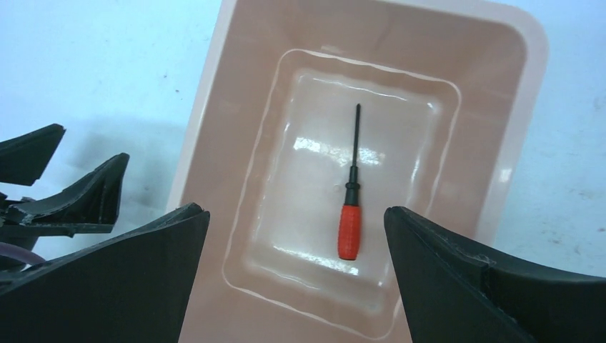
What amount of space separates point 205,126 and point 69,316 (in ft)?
0.58

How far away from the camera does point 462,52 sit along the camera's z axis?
22.7 cm

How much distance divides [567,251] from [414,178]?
0.16 meters

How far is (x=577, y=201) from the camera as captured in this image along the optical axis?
302 mm

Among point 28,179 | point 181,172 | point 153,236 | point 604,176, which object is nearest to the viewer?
point 153,236

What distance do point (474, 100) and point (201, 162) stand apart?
0.730 ft

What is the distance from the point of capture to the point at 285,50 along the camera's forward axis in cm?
29.9

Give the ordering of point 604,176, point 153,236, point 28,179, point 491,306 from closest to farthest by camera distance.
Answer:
point 491,306, point 153,236, point 604,176, point 28,179

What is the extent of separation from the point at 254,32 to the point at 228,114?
67 mm

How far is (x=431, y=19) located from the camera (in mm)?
202

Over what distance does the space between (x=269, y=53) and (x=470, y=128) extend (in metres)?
0.18

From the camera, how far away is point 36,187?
42.4 centimetres

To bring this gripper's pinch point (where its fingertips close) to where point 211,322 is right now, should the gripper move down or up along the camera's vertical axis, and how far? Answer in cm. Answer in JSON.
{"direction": "down", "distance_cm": 11.3}

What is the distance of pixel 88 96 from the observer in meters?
0.41

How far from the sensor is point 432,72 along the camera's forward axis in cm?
27.8

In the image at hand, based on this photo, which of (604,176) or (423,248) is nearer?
(423,248)

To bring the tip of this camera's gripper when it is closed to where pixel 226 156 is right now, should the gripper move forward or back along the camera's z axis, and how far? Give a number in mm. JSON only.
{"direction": "forward", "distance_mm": 119}

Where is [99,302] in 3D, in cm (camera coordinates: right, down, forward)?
(-4.7, 3.1, 7.1)

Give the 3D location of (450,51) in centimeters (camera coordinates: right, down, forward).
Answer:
(11.3, -9.0, 23.2)

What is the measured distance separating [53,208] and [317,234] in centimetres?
25.1

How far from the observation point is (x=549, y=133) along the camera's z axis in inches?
12.11

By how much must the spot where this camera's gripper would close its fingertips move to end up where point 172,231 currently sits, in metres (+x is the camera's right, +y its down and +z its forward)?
(-0.043, 0.003, -0.038)

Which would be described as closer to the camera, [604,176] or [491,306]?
[491,306]

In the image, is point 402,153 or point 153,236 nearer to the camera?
point 153,236

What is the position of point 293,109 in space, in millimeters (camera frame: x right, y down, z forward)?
(-8, -70, 352)

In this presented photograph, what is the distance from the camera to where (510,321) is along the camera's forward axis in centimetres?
6.2

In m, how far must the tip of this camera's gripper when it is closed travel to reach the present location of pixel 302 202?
0.20
